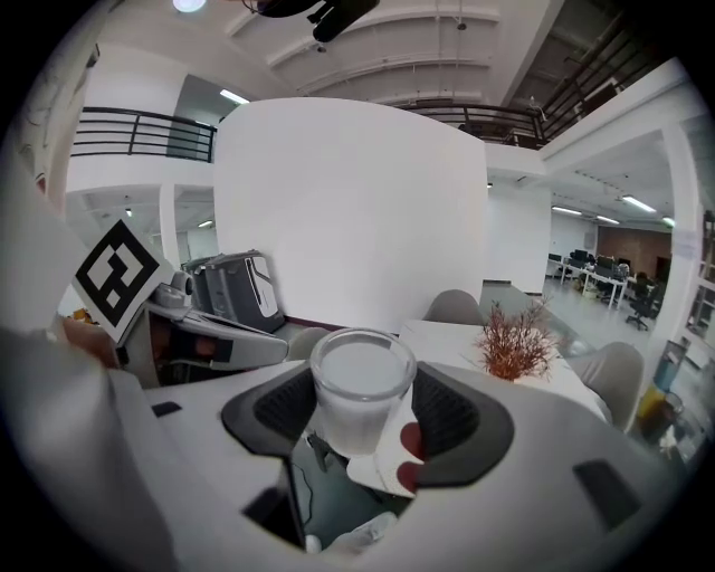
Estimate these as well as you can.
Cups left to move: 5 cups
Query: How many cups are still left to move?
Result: There are 5 cups left to move.
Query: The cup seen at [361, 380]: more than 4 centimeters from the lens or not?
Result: yes
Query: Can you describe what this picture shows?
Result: A wide-angle view of a white office-like space shows a gripper holding a clear glass container, with a white table, grey chairs, a reddish plant and grey equipment beyond it.
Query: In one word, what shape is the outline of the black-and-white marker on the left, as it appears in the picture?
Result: Diamond
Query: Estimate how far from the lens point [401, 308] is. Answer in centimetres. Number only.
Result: 174
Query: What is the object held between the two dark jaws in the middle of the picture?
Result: It is a clear glass cup or jar.
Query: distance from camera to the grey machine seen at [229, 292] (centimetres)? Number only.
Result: 148
